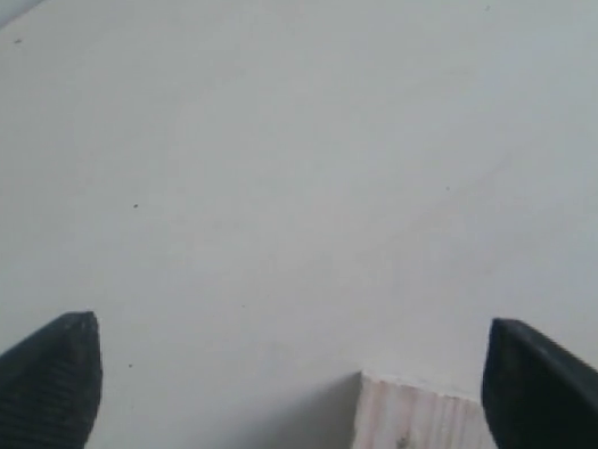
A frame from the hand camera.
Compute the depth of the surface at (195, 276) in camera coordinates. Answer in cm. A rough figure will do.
24 centimeters
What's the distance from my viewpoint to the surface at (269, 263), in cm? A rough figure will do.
24 centimeters
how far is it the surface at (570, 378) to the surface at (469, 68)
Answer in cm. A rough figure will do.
18 centimeters
